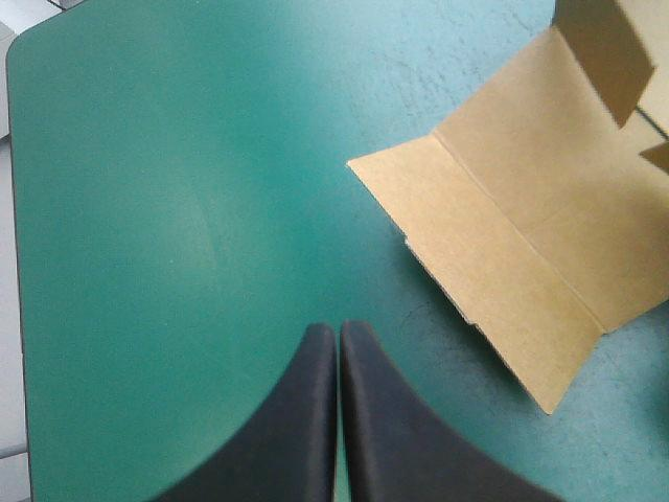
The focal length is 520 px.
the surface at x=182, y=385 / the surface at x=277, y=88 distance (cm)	27.2
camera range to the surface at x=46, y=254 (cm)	49.3
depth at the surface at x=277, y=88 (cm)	48.1
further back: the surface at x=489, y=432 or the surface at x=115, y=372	surface at x=115, y=372
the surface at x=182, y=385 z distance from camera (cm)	41.4
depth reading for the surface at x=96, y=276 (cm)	47.0
